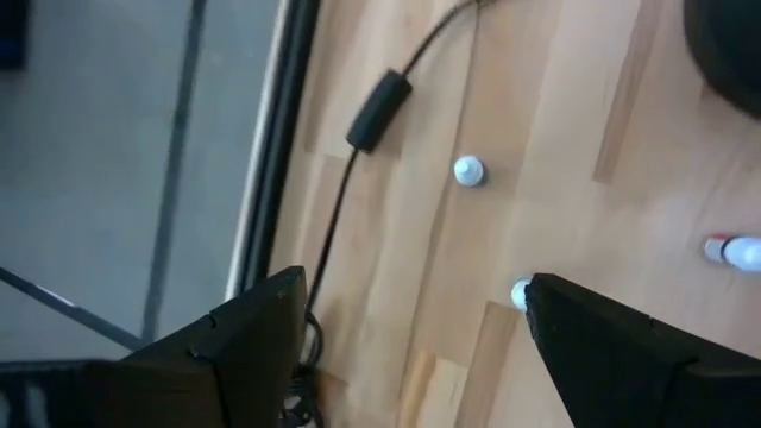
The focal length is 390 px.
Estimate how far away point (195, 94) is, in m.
1.402
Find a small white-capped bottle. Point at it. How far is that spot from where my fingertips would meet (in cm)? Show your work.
Where the fingertips would meet: pixel (419, 285), depth ≈ 11.0 cm
Small white-capped bottle: pixel (469, 172), depth ≈ 24.9 cm
Ahead = object depth − fingertip depth = 24.9 − 11.0 = 13.9 cm
Right of the fingertips ≈ 4.5 cm
Down from the fingertips ≈ -4.8 cm
Straight-line distance = √(ahead² + right² + down²) = √(13.9² + 4.5² + (-4.8)²) = 15.4 cm
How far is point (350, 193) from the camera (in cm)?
30.6
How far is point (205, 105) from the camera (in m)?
1.386
